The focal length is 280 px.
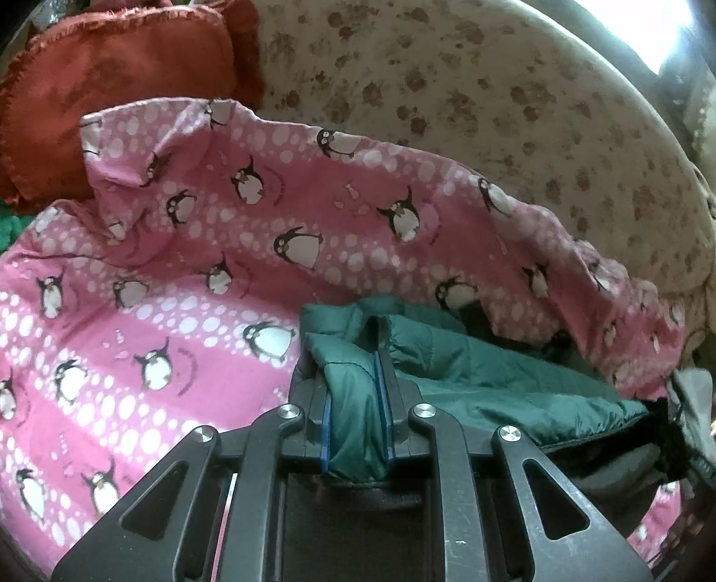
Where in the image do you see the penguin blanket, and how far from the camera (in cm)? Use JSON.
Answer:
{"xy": [173, 276], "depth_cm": 28.9}

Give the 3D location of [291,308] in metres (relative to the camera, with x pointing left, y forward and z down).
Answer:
(0.075, 0.312, 0.020)

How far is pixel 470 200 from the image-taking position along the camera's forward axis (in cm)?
27.3

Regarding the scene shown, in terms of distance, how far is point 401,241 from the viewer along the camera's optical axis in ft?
0.99

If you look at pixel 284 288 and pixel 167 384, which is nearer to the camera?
pixel 167 384

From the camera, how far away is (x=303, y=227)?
29.7 centimetres

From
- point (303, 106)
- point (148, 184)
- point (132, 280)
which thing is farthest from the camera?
point (303, 106)

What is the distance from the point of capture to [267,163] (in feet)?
0.89

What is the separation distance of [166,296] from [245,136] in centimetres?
20.0

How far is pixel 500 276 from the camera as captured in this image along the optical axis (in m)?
0.30

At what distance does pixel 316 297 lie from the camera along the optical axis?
0.32m

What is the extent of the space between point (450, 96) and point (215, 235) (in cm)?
33.0

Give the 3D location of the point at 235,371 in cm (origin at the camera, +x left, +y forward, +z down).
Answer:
(11.1, 23.1, 7.3)

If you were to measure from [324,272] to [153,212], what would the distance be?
0.22 m

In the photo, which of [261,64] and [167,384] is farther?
[261,64]

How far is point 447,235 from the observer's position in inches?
11.44

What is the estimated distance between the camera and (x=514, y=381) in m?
0.24

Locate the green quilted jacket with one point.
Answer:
(485,385)

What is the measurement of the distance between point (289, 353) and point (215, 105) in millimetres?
301
